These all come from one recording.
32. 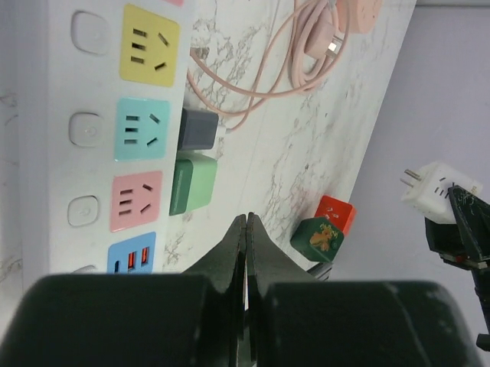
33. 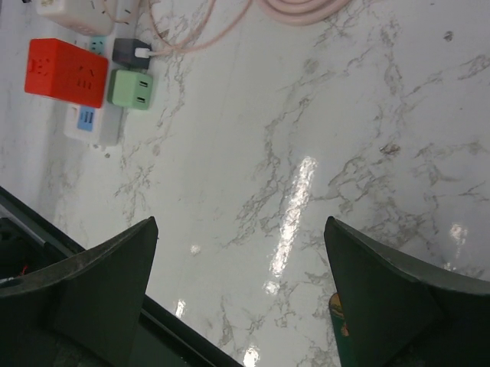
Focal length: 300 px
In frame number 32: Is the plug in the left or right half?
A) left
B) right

B)

